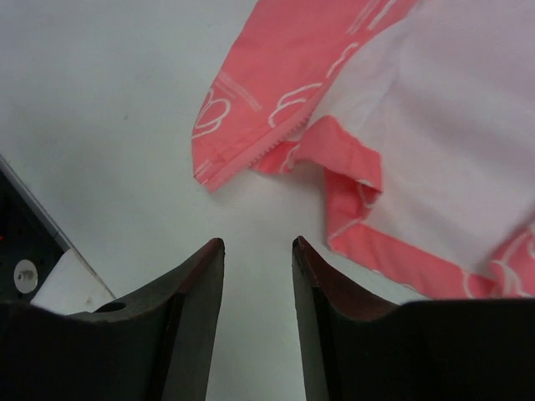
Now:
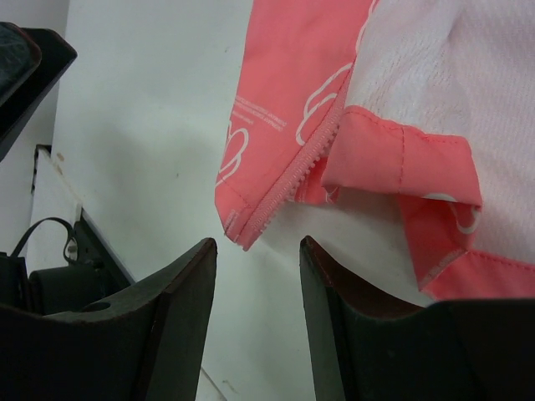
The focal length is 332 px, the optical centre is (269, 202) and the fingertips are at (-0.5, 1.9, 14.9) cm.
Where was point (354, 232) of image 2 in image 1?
[286, 197]
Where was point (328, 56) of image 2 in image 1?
[305, 71]
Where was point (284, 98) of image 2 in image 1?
[264, 88]
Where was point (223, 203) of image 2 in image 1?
[199, 152]
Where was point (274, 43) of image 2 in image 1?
[265, 44]
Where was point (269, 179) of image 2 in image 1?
[242, 144]
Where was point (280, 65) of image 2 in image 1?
[265, 62]
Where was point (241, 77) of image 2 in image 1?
[228, 57]
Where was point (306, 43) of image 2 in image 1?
[290, 55]
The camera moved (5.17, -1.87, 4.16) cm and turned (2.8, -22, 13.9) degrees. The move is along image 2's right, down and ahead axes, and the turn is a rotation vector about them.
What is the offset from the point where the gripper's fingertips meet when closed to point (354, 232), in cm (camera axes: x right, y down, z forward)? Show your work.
Same point in image 1: (286, 197)
Lens distortion: small
Corrected for the turn = (286, 197) rotated by (-2.8, 22, -13.9) degrees = (422, 193)
Disparity in x = 422 - 354 = 68 px
Pixels from centre = 422 - 269 = 153 px
Depth = (focal length · move right - pixels from centre · move ahead) / disparity = (332 · 5.17 - 153 · 4.16) / 68 = (1716.44 - 636.48) / 68 = 1079.96 / 68 = 15.9 cm
Right of the camera = (x - centre x) · depth / focal length = (354 - 269) · 15.9 / 332 = 4.1 cm
Down from the camera = (y - centre y) · depth / focal length = (232 - 202) · 15.9 / 332 = 1.4 cm
Offset = (right, down, depth) - fingertips = (4.1, 1.4, 15.9) - (-0.5, 1.9, 14.9) = (4.6, -0.5, 1.0) cm
Is that point where the fingertips would close? maybe
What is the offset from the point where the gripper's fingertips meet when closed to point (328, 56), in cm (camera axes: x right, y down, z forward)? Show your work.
Same point in image 1: (305, 71)
Lens distortion: small
Corrected for the turn = (305, 71) rotated by (-2.8, 22, -13.9) degrees = (407, 55)
Disparity in x = 407 - 328 = 79 px
Pixels from centre = 407 - 269 = 138 px
Depth = (focal length · move right - pixels from centre · move ahead) / disparity = (332 · 5.17 - 138 · 4.16) / 79 = (1716.44 - 574.08) / 79 = 1142.36 / 79 = 14.5 cm
Right of the camera = (x - centre x) · depth / focal length = (328 - 269) · 14.5 / 332 = 2.6 cm
Down from the camera = (y - centre y) · depth / focal length = (56 - 202) · 14.5 / 332 = -6.4 cm
Offset = (right, down, depth) - fingertips = (2.6, -6.4, 14.5) - (-0.5, 1.9, 14.9) = (3.1, -8.3, -0.4) cm
Is that point where the fingertips would close? no
